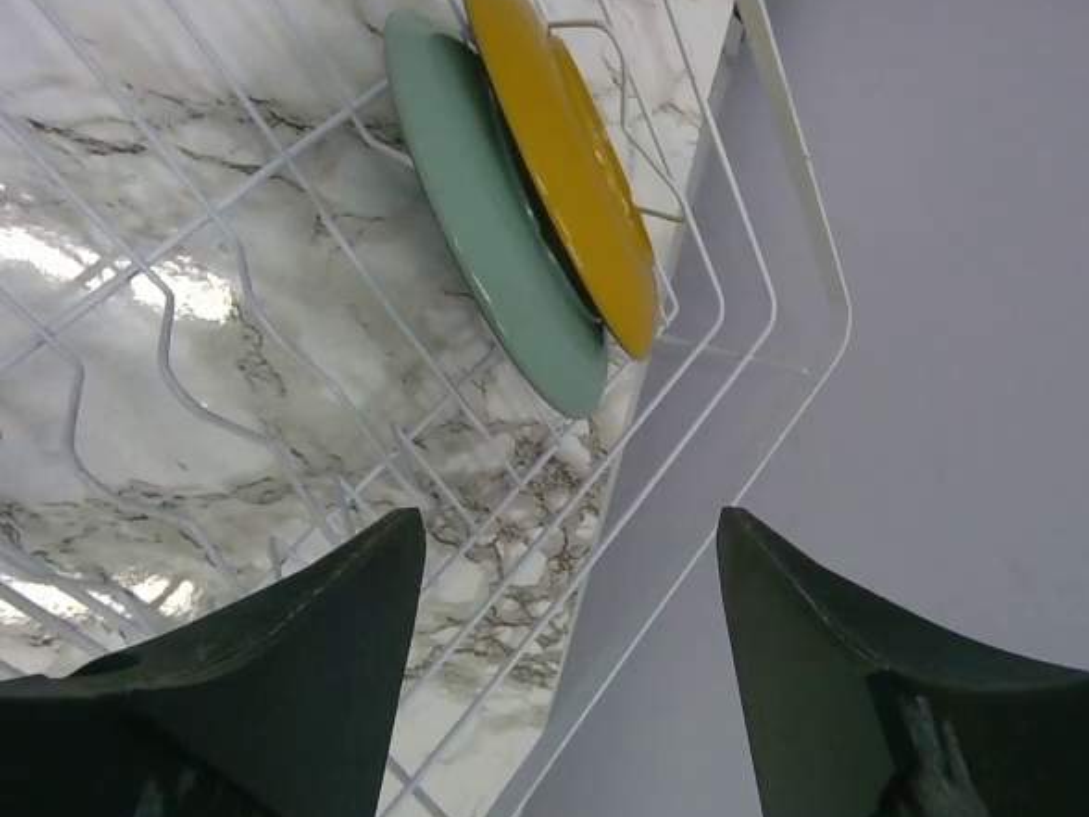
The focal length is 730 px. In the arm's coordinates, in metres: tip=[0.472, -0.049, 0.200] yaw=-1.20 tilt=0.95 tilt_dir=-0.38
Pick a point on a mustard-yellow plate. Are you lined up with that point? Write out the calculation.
Mustard-yellow plate: at (545, 100)
Going straight down, the gripper lands at: (255, 402)
Error right in the picture ~ 0.053 m
Error up in the picture ~ 0.097 m
Picture right, in the arm's axes = (cos(yaw), sin(yaw)) = (cos(-1.20), sin(-1.20)) = (0.362, -0.932)
Picture up, in the arm's axes = (-sin(yaw), cos(yaw)) = (0.932, 0.362)
Move = error right * picture right + error up * picture up = 0.053 * (0.362, -0.932) + 0.097 * (0.932, 0.362) = (0.110, -0.014) m
Goal = tip + move = (0.472, -0.049) + (0.110, -0.014) = (0.582, -0.063) m
Length of the move = sqrt(0.110**2 + (-0.014)**2) = 0.111 m
Lined up (within 0.02 m)? 0.111 >= 0.02, so no
